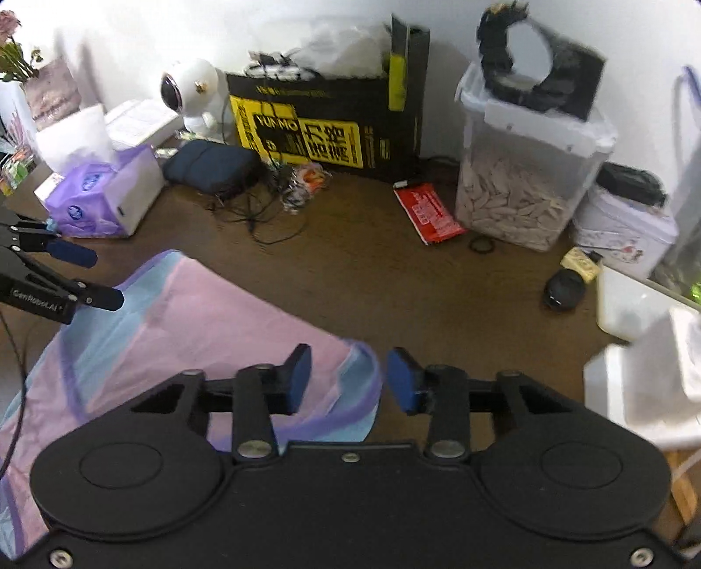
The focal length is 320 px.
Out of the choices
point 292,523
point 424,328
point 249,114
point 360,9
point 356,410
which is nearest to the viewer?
point 292,523

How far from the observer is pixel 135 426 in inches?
2.13

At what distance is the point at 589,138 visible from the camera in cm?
13.9

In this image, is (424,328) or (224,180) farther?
(224,180)

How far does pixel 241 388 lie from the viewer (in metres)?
0.08

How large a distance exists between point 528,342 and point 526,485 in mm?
159

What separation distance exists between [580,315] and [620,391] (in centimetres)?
7.2

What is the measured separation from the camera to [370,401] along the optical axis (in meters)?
0.16

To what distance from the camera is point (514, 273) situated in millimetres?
211

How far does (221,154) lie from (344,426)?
0.27 metres

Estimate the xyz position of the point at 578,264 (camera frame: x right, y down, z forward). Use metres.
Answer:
(0.169, -0.008, 0.200)

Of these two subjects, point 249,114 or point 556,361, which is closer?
point 556,361

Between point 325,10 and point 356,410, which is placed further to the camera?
point 325,10

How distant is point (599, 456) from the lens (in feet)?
0.14

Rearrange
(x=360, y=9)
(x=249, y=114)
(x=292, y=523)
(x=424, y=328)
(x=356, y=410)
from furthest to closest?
(x=249, y=114), (x=360, y=9), (x=424, y=328), (x=356, y=410), (x=292, y=523)

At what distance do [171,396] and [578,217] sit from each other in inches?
11.26

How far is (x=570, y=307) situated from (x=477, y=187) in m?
0.11

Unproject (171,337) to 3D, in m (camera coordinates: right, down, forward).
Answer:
(-0.118, 0.042, 0.195)

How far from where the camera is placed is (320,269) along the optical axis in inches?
8.83

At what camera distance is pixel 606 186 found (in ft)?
0.61

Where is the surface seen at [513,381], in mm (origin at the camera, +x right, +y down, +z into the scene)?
(46, 29, 80)

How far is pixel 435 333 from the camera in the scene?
0.19 meters

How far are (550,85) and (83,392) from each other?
363mm
